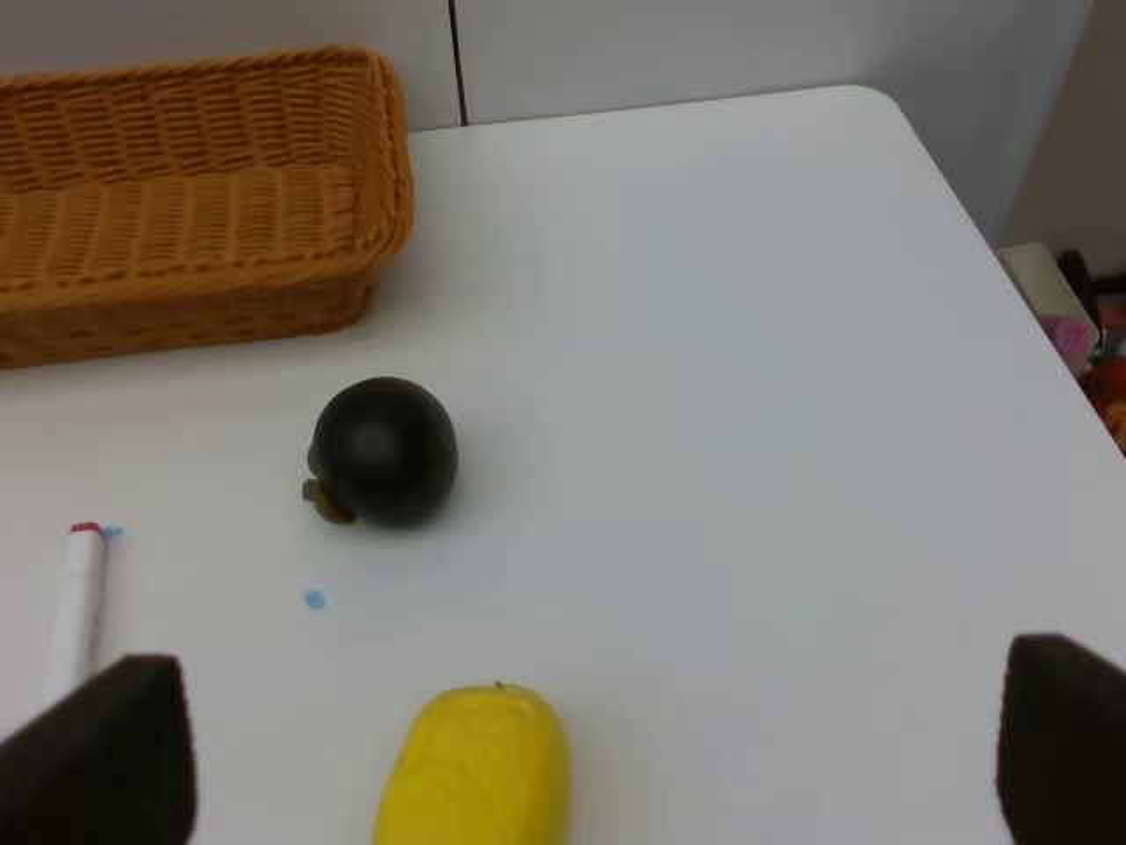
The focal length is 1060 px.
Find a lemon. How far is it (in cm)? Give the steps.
Position in the image: (477, 766)
Endpoints: (394, 764), (569, 764)
Apparent span = 569 - 394 = 175 px
Physical span ≈ 5.6 cm
Distance = focal length * physical span / apparent span = 1060 * 5.6 / 175 = 33.9 cm
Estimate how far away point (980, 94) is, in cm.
70.7
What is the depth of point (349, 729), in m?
0.402
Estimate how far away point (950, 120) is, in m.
0.720
